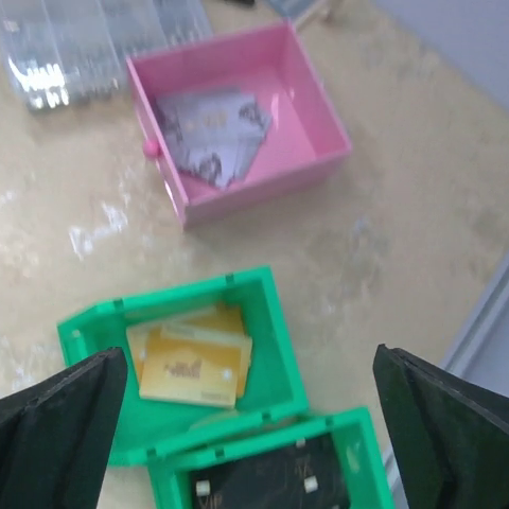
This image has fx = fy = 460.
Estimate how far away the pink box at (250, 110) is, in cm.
43.8
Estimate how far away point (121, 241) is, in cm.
44.5
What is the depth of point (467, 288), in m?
0.504
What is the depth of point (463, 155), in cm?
54.5
